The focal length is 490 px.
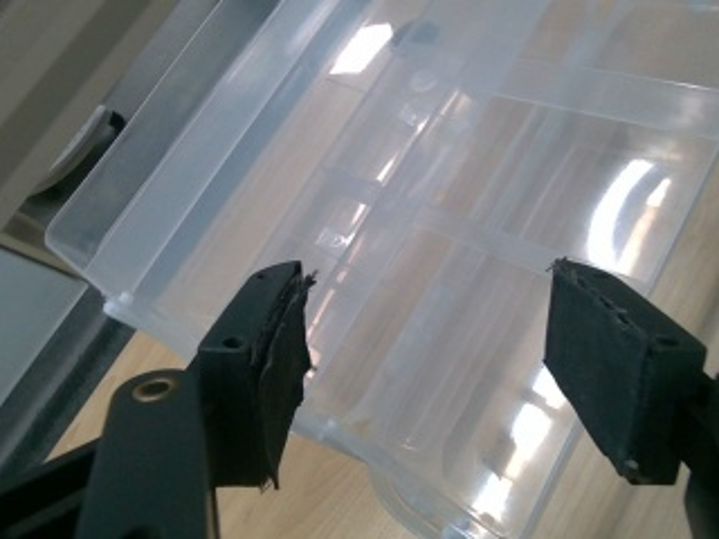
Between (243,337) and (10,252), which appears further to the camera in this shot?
(10,252)

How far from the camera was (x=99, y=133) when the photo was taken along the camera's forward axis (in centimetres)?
169.9

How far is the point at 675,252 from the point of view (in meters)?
0.29

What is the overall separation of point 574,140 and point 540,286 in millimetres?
116

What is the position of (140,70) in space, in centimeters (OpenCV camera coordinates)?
(-80.4, -73.2, 181.6)

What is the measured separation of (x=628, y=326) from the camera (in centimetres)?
7.5

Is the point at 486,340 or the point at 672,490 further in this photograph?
the point at 486,340

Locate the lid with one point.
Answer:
(441, 192)

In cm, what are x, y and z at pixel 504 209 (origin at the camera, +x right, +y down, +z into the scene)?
(10.5, -4.3, 35.1)

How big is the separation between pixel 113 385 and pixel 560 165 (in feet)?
1.37

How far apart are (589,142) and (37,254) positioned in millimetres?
1319

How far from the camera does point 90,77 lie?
3.942ft

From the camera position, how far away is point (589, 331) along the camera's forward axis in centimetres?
8.6

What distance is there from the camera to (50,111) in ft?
3.82

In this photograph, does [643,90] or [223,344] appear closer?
[223,344]

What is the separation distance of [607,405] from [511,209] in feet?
0.94

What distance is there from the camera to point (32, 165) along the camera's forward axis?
1181 mm

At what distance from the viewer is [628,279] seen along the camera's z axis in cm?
29.7
